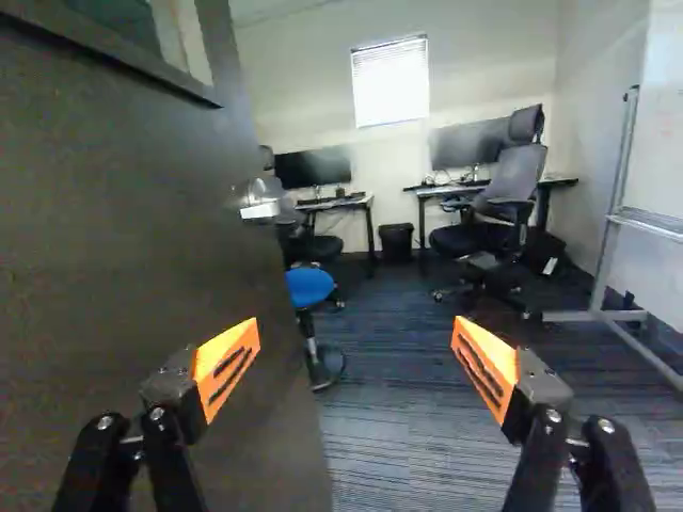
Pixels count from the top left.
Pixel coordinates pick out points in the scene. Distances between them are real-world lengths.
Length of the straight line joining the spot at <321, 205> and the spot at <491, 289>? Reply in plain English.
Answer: roughly 1.59m
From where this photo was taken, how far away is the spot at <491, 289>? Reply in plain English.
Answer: Approximately 1.92m.
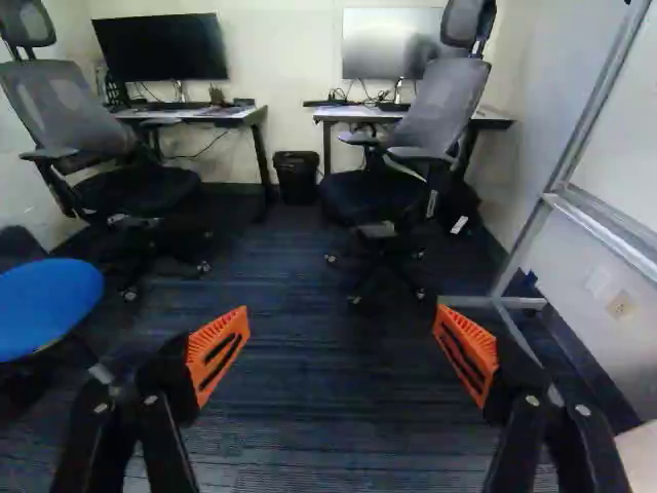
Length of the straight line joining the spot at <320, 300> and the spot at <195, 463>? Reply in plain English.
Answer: roughly 0.78m
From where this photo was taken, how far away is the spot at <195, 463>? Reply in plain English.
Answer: Approximately 0.76m.
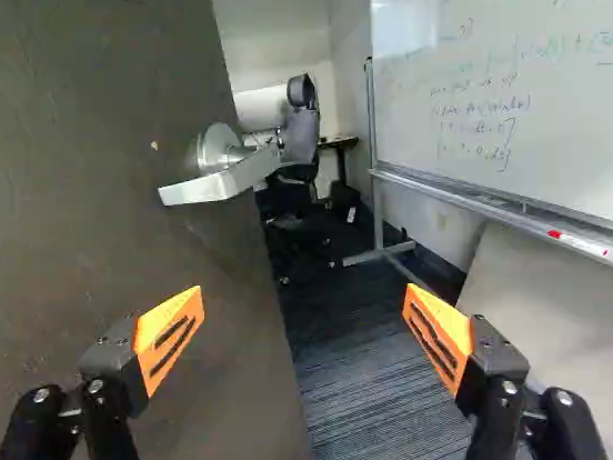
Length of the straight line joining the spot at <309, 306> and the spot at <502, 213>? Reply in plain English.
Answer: roughly 1.05m
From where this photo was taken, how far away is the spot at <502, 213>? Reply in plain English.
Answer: Approximately 0.79m.
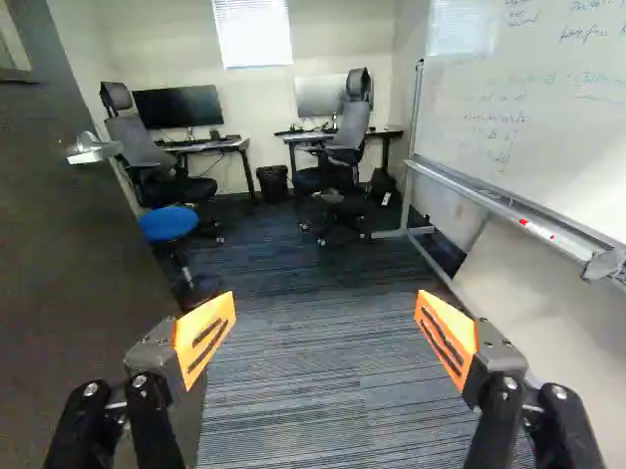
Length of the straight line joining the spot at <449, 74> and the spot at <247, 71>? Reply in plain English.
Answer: roughly 2.14m
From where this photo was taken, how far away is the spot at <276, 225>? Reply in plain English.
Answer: Approximately 2.40m.
